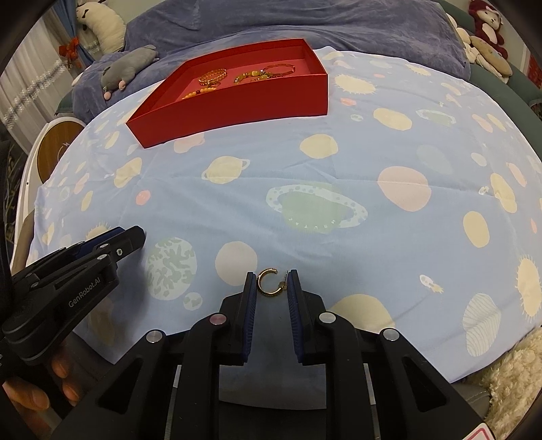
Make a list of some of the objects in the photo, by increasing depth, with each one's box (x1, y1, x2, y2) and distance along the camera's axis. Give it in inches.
1. red box: [127, 39, 328, 148], 7.6 in
2. orange beaded bracelet: [199, 69, 227, 87], 12.5 in

